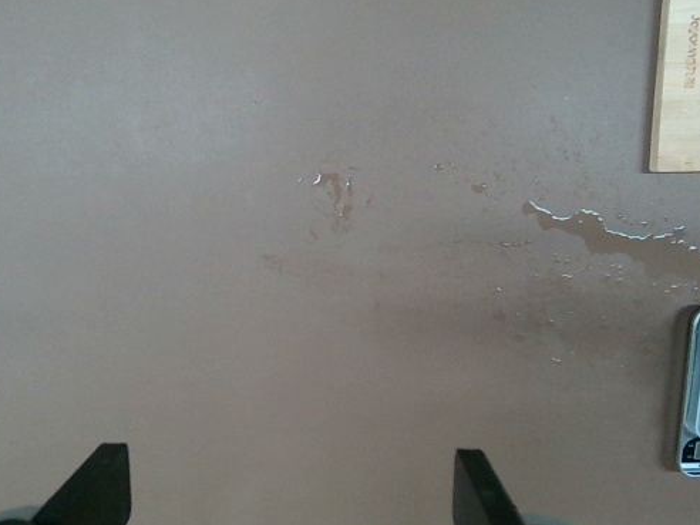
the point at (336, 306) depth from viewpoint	24.3 in.
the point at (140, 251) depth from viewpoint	23.6 in.
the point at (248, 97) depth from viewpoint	22.7 in.
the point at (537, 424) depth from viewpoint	25.6 in.
